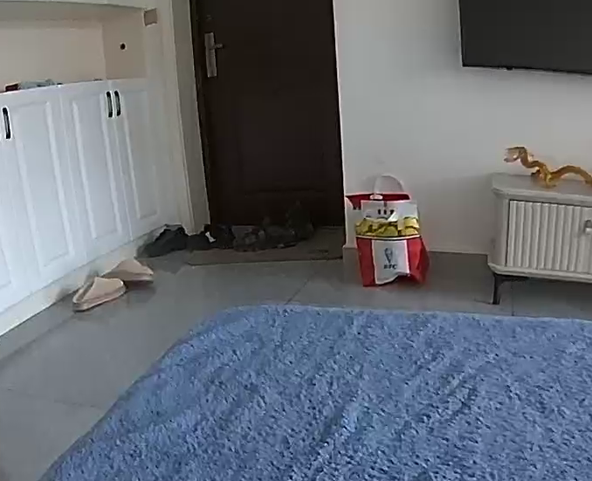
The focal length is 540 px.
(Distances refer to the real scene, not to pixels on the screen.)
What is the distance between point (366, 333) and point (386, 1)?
1696mm

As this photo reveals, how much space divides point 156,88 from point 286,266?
1.27m

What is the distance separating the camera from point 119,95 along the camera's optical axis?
2.52 meters

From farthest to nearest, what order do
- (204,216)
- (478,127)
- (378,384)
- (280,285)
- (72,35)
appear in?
(204,216) > (72,35) > (280,285) > (478,127) > (378,384)

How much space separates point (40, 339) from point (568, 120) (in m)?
2.08

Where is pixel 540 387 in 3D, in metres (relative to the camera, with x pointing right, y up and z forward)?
(0.212, -0.121, 0.418)

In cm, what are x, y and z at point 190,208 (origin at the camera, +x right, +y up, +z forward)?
(-57.9, 18.9, 294.0)

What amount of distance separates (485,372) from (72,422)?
120.4cm

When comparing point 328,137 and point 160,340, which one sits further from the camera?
point 328,137

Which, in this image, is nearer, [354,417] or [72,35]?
[354,417]

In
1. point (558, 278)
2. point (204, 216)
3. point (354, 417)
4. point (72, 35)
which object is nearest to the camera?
point (354, 417)

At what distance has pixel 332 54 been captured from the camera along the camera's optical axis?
2.59m

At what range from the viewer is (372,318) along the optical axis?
22.75 inches

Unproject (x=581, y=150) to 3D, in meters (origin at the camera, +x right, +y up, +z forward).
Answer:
(1.002, 0.363, 1.716)

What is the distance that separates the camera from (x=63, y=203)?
7.290ft

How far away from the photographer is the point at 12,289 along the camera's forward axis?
195.5 cm

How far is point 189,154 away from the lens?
2909mm

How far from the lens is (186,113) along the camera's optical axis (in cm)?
286.3

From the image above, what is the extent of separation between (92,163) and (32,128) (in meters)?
0.41

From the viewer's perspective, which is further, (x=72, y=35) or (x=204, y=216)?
(x=204, y=216)

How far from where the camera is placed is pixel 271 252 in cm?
250.3

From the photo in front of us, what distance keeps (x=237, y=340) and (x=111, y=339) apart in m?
1.37

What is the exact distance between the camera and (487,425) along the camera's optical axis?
0.38 metres
